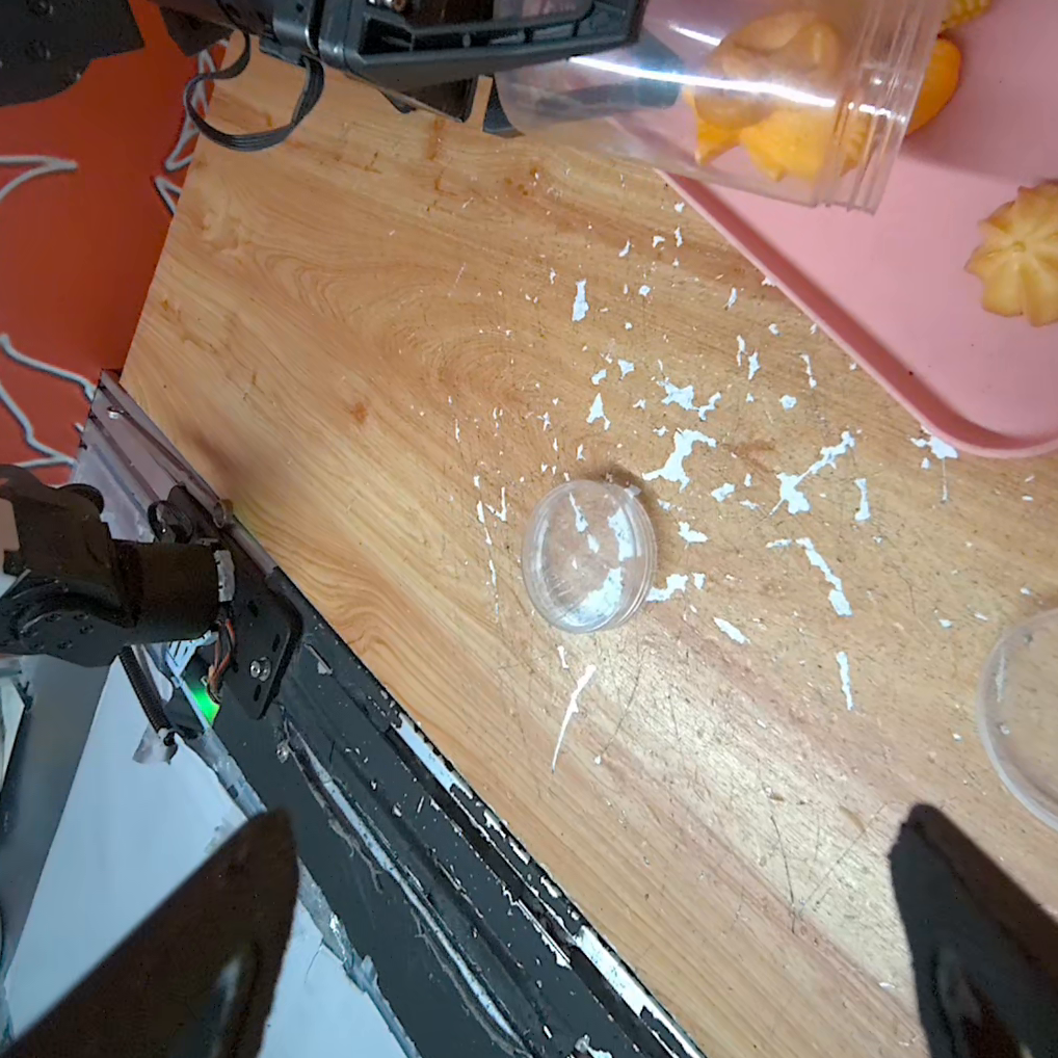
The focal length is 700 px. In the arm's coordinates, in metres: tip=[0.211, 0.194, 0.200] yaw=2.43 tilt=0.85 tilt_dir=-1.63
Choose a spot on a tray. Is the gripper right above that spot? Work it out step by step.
Tray: pixel (1025, 360)
Going straight down, the gripper lands at: (901, 689)
Gap right in the picture ≈ 0.047 m
Gap up in the picture ≈ 0.104 m
Picture right, in the arm's axes = (cos(yaw), sin(yaw)) = (cos(2.43), sin(2.43)) = (-0.757, 0.653)
Picture up, in the arm's axes = (-sin(yaw), cos(yaw)) = (-0.653, -0.757)
Move = gap right * picture right + gap up * picture up = 0.047 * (-0.757, 0.653) + 0.104 * (-0.653, -0.757) = (-0.103, -0.048) m
Goal = tip + move = (0.211, 0.194) + (-0.103, -0.048) = (0.108, 0.146) m
Distance to move = sqrt((-0.103)^2 + (-0.048)^2) = 0.114 m
Lined up (within 0.02 m)? 0.114 >= 0.02, so no
